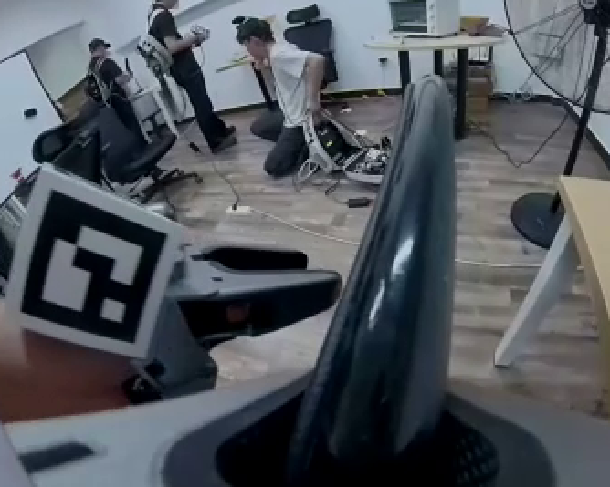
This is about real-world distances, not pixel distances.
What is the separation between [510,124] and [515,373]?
2093 mm

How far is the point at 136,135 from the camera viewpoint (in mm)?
2364

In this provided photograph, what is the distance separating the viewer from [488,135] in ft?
5.872

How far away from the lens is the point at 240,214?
6.469 ft

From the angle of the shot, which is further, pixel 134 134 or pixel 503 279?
pixel 134 134

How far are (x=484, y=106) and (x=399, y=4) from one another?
4.288 feet

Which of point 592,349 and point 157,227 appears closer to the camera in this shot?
point 157,227

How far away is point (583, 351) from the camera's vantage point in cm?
68.5

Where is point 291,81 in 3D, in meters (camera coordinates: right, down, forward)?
(-0.122, -1.083, 1.699)

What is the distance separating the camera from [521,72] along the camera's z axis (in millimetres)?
1915

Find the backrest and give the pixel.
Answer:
[400,248]

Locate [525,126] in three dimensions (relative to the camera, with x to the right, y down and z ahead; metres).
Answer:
(1.822, -1.016, 1.748)

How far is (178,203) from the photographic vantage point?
2394mm

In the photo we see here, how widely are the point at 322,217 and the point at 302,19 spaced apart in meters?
2.334

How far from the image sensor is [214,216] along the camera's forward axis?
2.064 meters

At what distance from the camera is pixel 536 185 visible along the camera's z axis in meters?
1.308

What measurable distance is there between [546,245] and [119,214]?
1.529 metres

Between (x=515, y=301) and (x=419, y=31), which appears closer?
(x=515, y=301)
